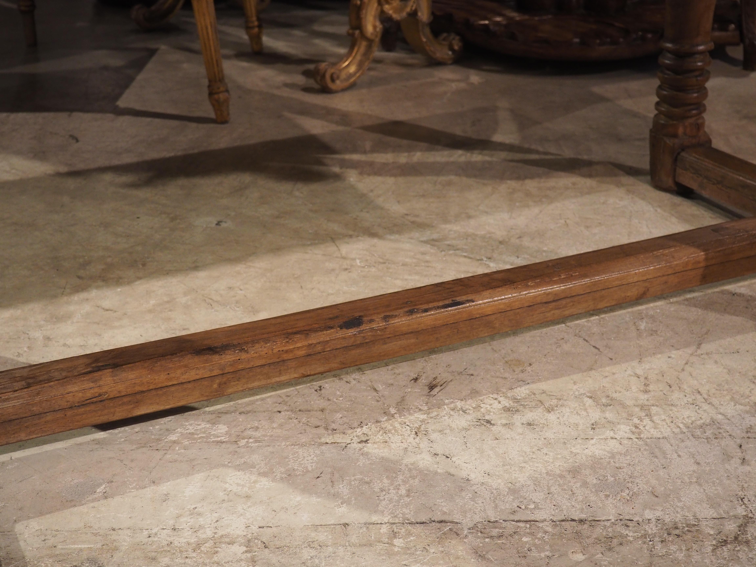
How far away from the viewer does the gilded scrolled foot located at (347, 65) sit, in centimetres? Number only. 218.3
